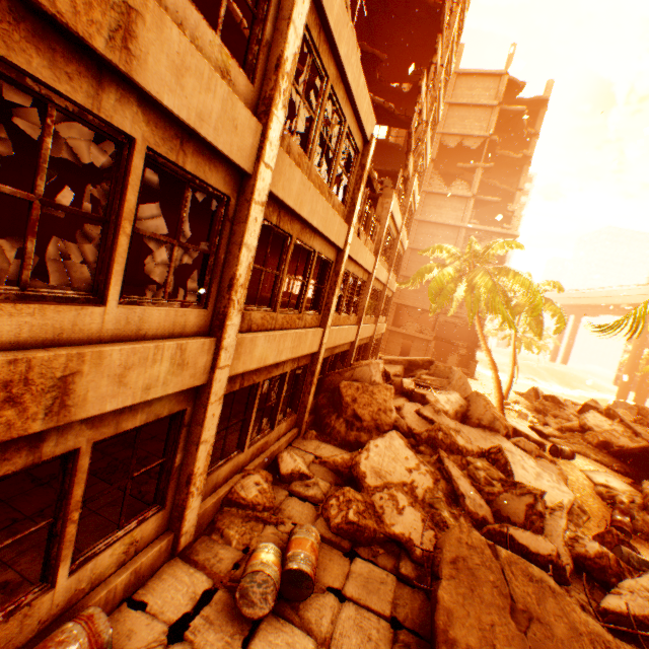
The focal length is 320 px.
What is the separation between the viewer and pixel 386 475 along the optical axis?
7488mm

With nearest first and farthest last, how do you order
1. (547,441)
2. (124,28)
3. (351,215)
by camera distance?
(124,28) → (351,215) → (547,441)

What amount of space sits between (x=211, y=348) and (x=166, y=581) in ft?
10.9

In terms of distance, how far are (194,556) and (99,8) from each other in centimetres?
672

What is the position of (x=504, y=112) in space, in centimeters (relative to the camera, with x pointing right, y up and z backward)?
(1865, 2201, -3362)

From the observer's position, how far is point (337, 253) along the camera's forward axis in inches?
364

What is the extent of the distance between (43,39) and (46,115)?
1.50 feet

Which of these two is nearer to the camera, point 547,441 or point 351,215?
point 351,215

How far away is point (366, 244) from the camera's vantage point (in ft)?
40.4

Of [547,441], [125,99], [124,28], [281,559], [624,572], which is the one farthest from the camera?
[547,441]

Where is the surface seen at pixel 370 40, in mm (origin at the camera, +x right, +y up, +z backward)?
(2981, 18380, -20969)

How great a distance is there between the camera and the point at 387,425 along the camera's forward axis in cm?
992

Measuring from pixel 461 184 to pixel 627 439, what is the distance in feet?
90.5

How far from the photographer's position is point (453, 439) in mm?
9359

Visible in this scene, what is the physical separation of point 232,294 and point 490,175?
46.9m

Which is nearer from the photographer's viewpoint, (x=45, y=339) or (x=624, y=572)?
(x=45, y=339)

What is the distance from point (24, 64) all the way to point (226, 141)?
1.96 meters

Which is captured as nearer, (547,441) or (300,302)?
(300,302)

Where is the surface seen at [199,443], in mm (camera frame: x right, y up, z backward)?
(-1862, -1771, -4824)

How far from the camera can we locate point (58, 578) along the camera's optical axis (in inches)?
133

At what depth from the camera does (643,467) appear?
571 inches

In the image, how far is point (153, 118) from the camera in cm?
306

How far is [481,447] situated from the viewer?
10.2 meters
